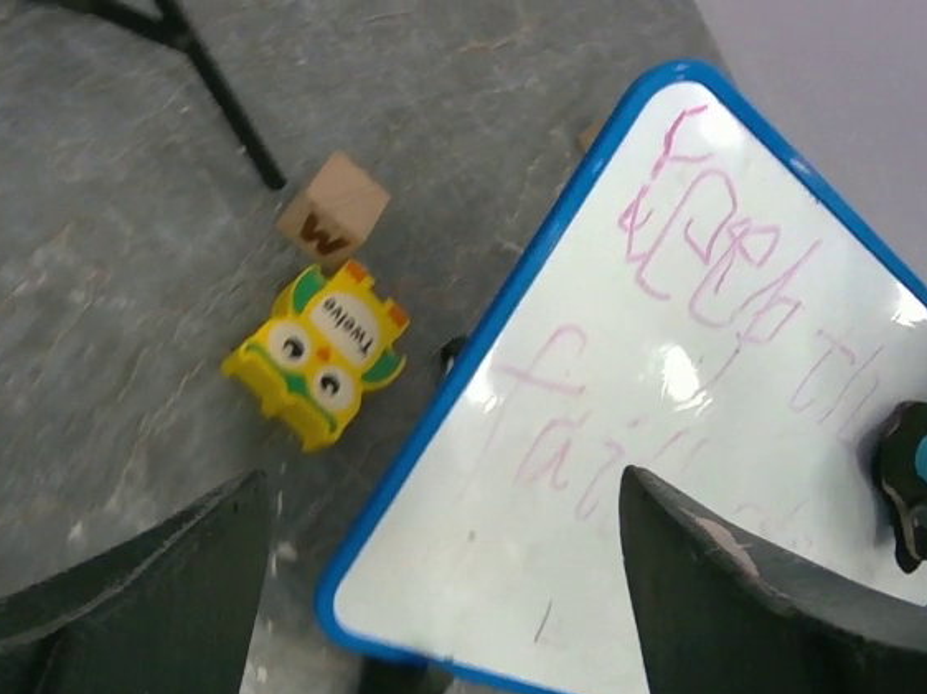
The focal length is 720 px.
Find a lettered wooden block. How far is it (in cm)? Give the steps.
Location: (330, 215)
Opposite edges: (303, 249), (367, 175)
Size in the image = sqrt((367 - 303)^2 + (249 - 175)^2) = 98 px
True size ≈ 3.9 cm
Depth = focal length * true size / size in the image = 720 * 3.9 / 98 = 28.7 cm
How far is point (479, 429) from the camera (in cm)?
22.3
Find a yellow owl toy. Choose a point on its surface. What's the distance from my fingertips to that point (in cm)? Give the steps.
Where the fingertips would meet: pixel (442, 487), depth ≈ 14.9 cm
Yellow owl toy: pixel (315, 355), depth ≈ 26.6 cm
Forward = object depth - fingertip depth = 26.6 - 14.9 = 11.7 cm
Right of the fingertips ≈ -4.9 cm
Down from the fingertips ≈ -3.4 cm
Distance = sqrt(forward^2 + right^2 + down^2) = sqrt(11.7^2 + (-4.9)^2 + (-3.4)^2) = 13.1 cm
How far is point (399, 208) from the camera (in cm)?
33.9
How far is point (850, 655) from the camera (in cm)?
6.2
